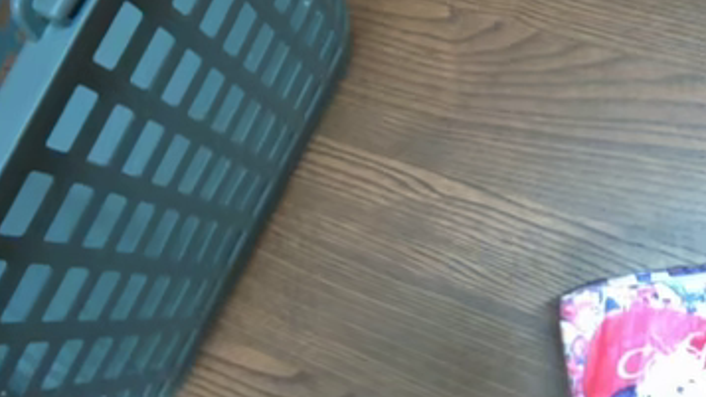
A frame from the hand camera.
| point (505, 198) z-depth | 43.7 centimeters |
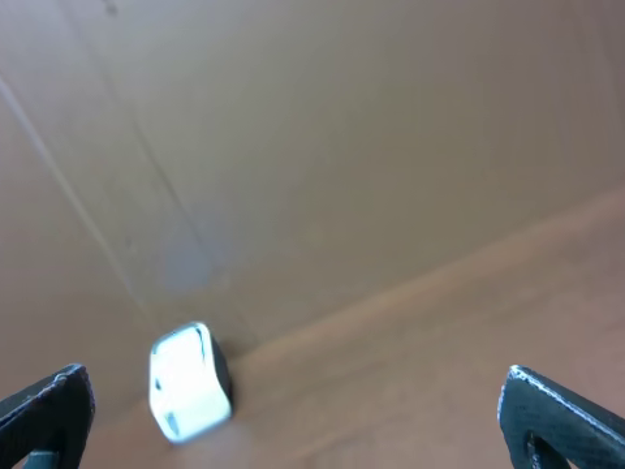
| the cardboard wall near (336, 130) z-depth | 58.4 centimeters |
